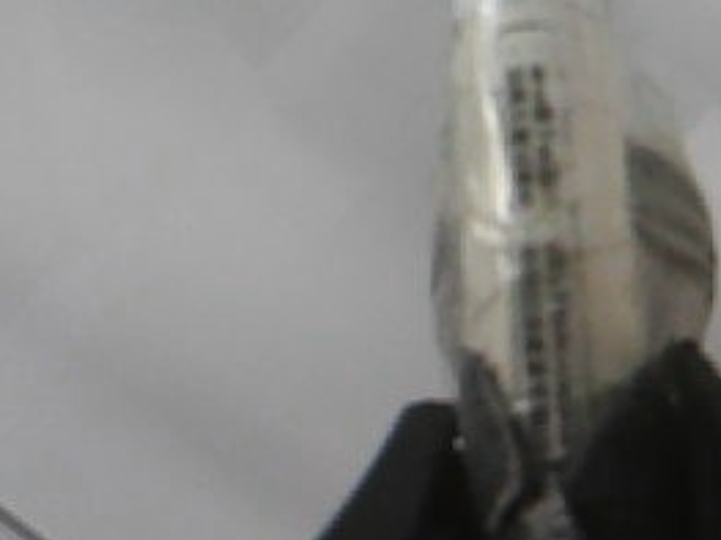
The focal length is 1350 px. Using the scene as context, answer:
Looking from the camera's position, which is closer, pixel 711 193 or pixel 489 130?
pixel 489 130

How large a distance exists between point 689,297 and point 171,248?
0.15 metres

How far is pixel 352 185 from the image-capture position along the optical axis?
23.1cm

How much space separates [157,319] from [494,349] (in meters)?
0.18

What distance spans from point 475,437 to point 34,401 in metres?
0.23

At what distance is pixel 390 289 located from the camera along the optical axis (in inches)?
9.48

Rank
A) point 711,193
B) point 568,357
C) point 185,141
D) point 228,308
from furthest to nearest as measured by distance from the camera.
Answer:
point 228,308, point 185,141, point 711,193, point 568,357

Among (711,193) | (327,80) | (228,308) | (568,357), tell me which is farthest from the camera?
(228,308)

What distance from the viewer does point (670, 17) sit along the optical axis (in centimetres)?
18.7

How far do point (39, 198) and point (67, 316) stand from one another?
3.1cm

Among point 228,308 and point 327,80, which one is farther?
point 228,308

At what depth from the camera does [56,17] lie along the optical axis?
246mm

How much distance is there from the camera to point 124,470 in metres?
0.33

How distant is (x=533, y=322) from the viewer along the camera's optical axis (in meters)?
0.12

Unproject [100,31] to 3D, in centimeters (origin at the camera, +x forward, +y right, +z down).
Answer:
(24.2, -4.5, -4.2)

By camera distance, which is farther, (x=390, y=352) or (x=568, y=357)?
(x=390, y=352)

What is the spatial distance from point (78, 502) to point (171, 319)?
86mm

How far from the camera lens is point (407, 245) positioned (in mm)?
233

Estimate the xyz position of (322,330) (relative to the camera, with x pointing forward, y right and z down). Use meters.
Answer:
(0.257, -0.007, 0.011)

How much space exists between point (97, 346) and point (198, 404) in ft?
0.09

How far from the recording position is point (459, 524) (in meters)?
0.10

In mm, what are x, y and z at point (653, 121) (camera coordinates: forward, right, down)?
(191, 42, -21)

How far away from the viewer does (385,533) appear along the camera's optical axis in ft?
0.32
